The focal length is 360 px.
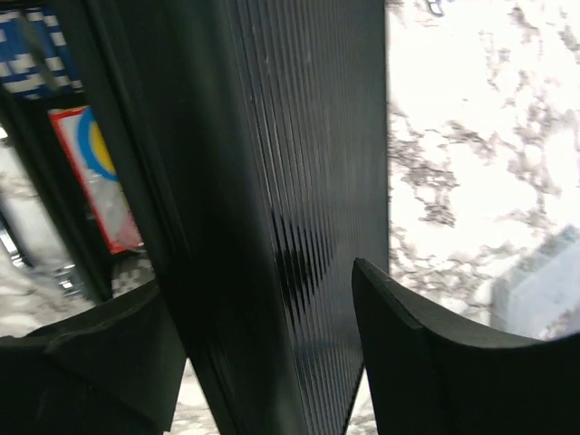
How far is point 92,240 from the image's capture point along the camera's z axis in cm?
21.3

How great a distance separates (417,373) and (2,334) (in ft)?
0.944

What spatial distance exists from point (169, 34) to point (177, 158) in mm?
25

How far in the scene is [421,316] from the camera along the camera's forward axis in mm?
84

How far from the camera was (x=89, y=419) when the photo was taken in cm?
7.0

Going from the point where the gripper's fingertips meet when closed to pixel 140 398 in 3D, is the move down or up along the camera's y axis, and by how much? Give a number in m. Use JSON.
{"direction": "down", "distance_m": 0.026}

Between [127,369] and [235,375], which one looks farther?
[235,375]

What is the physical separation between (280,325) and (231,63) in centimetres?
8.2

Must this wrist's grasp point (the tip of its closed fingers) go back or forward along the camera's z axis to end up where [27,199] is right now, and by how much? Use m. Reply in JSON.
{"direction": "forward", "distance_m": 0.071}

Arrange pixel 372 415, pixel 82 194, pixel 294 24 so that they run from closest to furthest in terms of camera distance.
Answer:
1. pixel 294 24
2. pixel 82 194
3. pixel 372 415

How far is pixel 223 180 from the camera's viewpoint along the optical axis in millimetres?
91

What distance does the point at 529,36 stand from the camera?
14.69 inches

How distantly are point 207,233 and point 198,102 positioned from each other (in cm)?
3.2

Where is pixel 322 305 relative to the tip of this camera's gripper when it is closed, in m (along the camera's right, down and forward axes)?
(0.019, 0.018, 0.007)

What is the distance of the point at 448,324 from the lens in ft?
0.255

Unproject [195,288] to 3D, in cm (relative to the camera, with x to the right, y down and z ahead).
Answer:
(-2.5, 1.7, 9.2)

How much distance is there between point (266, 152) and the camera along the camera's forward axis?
105 millimetres

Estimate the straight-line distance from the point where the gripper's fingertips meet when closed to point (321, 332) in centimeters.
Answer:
3.6

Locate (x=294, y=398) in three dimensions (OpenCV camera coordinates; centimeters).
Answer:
(0.1, 6.9, 13.8)

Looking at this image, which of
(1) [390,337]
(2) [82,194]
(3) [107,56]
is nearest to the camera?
(3) [107,56]

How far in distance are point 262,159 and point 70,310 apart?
0.234 metres

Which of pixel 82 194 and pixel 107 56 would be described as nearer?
pixel 107 56

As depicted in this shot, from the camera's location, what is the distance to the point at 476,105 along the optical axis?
1.229 ft

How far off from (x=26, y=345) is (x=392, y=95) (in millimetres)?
324

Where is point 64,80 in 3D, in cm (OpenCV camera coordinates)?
(-11.3, -7.0, 17.4)

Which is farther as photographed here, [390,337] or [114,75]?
[390,337]

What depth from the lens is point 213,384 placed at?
106mm
